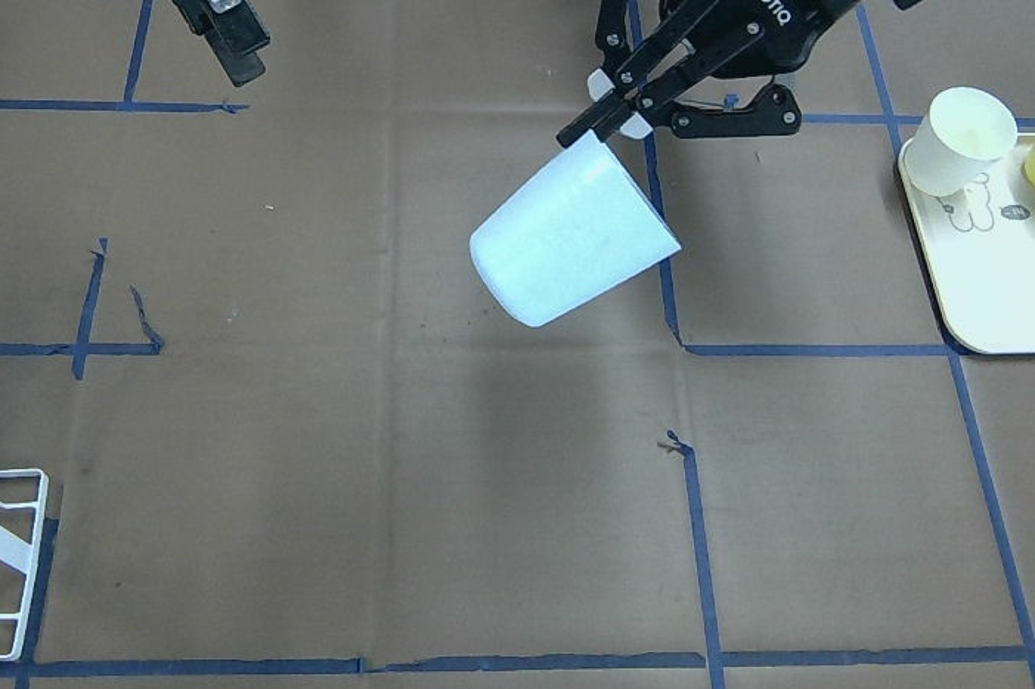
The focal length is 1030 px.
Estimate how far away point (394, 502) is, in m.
0.79
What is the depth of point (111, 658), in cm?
72.7
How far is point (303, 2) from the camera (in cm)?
102.9
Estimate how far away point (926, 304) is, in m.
0.90
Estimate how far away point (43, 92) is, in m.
0.96
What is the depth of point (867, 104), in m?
1.00
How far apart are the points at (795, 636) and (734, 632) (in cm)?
4.6
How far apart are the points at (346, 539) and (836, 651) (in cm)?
37.0
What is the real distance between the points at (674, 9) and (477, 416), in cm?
45.0
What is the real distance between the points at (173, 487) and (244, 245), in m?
0.21
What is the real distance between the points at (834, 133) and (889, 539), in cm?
37.8
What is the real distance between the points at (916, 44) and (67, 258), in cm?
83.7
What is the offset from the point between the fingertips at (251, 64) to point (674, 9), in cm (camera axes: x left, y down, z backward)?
-21.9, -1.0, 11.6
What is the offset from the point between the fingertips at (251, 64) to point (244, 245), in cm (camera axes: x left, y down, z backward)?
7.2, 11.9, -30.7
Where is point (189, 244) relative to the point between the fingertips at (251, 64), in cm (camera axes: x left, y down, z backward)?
11.9, 11.7, -30.4
